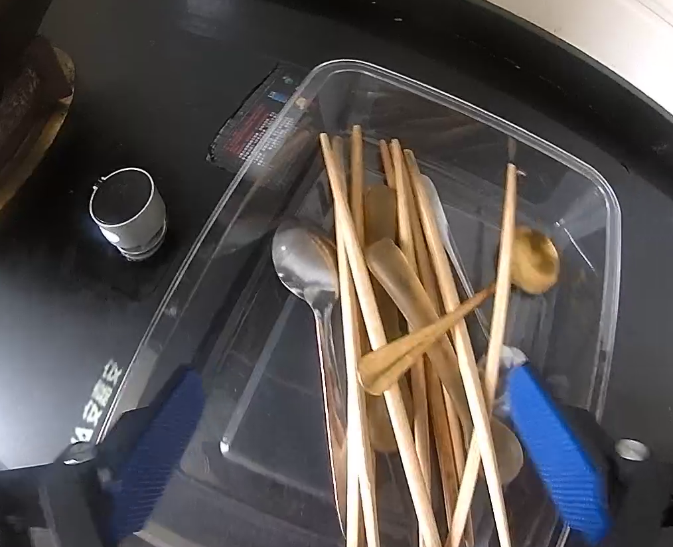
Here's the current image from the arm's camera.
1. what is distance of the silver spoon at (304, 264) to the camera
It's 21.1 cm away.
2. Of the small grey knob at (129, 214) and the spot at pixel (60, 125), which sits deeper in the scene?
The spot at pixel (60, 125) is the more distant one.
3. What margin of depth does the spot at pixel (638, 401) have over the spot at pixel (419, 528)?
4.8 cm more distance.
